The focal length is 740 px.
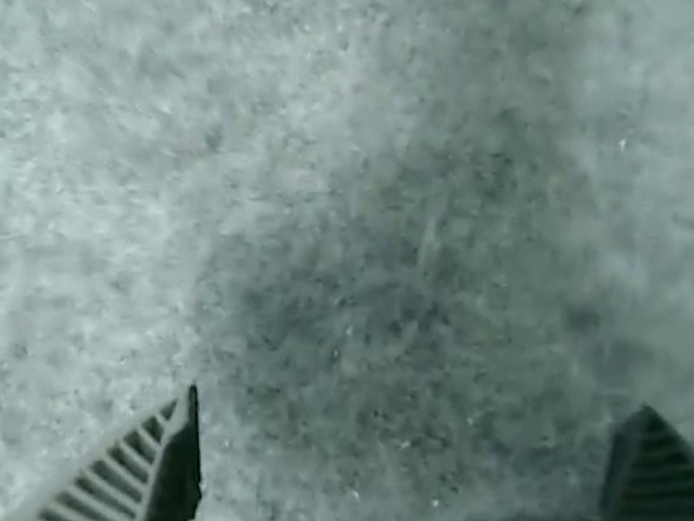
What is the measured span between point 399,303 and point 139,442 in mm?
62

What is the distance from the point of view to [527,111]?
14.8 centimetres

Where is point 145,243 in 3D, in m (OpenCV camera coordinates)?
(-0.042, -0.004, 0.152)

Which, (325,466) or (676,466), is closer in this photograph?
(676,466)

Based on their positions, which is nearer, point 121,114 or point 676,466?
point 676,466

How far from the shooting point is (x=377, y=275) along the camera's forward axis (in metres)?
0.150

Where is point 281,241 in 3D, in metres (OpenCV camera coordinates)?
(-0.013, -0.004, 0.150)

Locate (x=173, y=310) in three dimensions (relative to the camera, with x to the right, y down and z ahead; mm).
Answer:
(-36, 10, 152)

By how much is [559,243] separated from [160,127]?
83 mm

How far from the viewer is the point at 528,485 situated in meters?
0.151

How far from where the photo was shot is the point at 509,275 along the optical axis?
0.149 m

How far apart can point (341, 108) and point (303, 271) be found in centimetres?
3.4

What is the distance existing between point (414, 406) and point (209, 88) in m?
0.077

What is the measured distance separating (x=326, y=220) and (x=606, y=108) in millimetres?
57

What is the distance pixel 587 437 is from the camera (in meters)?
0.150

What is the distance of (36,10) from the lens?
0.499 feet

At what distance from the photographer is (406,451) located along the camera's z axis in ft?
0.495

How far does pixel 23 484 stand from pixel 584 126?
0.138 m

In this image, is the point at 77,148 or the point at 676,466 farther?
the point at 77,148

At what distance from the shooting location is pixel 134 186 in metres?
0.152

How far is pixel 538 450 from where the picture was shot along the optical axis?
0.151 metres
